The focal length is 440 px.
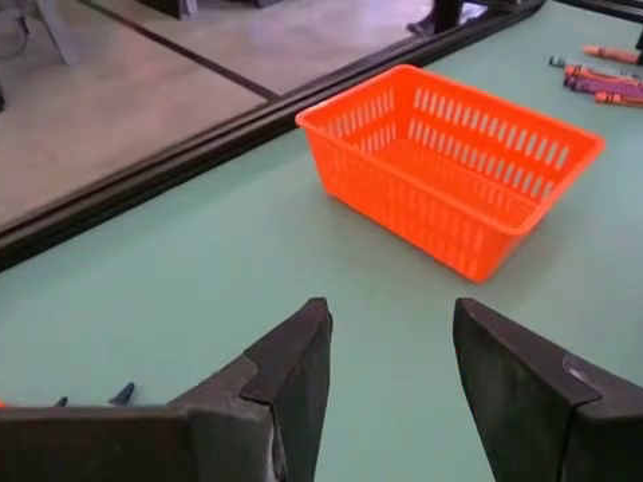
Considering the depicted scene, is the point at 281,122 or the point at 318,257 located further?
the point at 281,122

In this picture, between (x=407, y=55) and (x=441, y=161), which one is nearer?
(x=441, y=161)

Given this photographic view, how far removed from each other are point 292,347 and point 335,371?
0.442ft

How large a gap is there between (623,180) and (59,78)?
231.6 centimetres

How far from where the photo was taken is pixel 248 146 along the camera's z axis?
0.35 m

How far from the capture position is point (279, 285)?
24.6 centimetres

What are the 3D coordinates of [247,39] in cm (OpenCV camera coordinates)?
(-37.4, -102.4, 223.8)

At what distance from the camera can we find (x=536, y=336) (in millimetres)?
79

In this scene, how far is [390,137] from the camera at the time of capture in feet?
1.11

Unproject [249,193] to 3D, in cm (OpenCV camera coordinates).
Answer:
(-5.0, -3.3, 31.1)

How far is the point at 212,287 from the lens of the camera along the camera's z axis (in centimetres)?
24.7

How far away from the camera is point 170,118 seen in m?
1.72

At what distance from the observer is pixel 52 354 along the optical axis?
0.22 meters

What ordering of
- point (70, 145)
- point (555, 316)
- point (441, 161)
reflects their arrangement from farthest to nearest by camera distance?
point (70, 145), point (441, 161), point (555, 316)

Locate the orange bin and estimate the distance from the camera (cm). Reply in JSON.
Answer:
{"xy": [452, 164], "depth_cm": 31.9}

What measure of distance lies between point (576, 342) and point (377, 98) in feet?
0.68

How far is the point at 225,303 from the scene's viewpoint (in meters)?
0.24

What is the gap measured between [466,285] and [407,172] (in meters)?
0.11
